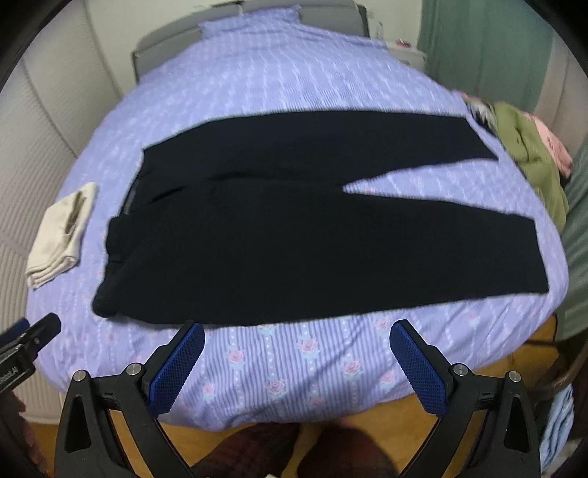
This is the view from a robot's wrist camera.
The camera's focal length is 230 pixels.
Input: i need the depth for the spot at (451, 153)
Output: 0.401 m
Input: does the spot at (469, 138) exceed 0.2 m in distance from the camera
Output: yes
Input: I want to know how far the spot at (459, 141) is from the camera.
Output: 0.421 m
